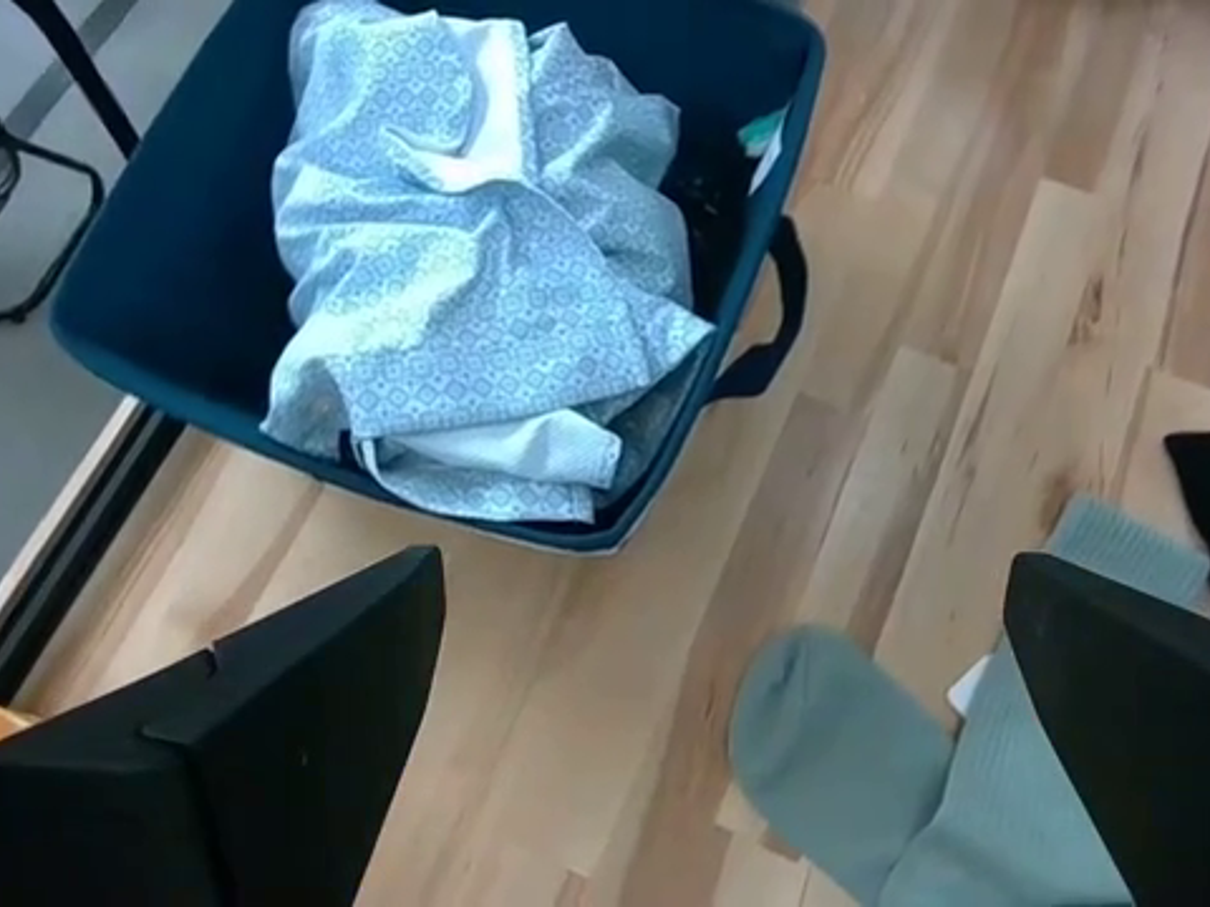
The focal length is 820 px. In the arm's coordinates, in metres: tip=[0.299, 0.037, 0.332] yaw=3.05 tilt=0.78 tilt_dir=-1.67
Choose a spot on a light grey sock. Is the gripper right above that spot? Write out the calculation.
Light grey sock: at (835, 744)
Going straight down, the gripper lands at: (676, 775)
Error right in the image ~ 0.080 m
Error up in the image ~ 0.013 m
Image right, in the arm's axes = (cos(yaw), sin(yaw)) = (cos(3.05), sin(3.05)) = (-0.996, 0.091)
Image up, in the arm's axes = (-sin(yaw), cos(yaw)) = (-0.091, -0.996)
Move = error right * image right + error up * image up = 0.080 * (-0.996, 0.091) + 0.013 * (-0.091, -0.996) = (-0.081, -0.006) m
New position = tip + move = (0.299, 0.037) + (-0.081, -0.006) = (0.218, 0.031) m
Length of the move = sqrt((-0.081)**2 + (-0.006)**2) = 0.081 m
Lined up (within 0.02 m)? 0.081 >= 0.02, so no
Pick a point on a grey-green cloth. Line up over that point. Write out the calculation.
Grey-green cloth: at (936, 830)
Going straight down, the gripper lands at: (676, 775)
Error right in the image ~ 0.126 m
Error up in the image ~ -0.027 m
Image right, in the arm's axes = (cos(yaw), sin(yaw)) = (cos(3.05), sin(3.05)) = (-0.996, 0.091)
Image up, in the arm's axes = (-sin(yaw), cos(yaw)) = (-0.091, -0.996)
Move = error right * image right + error up * image up = 0.126 * (-0.996, 0.091) + (-0.027) * (-0.091, -0.996) = (-0.123, 0.038) m
New position = tip + move = (0.299, 0.037) + (-0.123, 0.038) = (0.176, 0.075) m
Length of the move = sqrt((-0.123)**2 + 0.038**2) = 0.129 m
Lined up to begin with (within 0.02 m)? 0.129 >= 0.02, so no
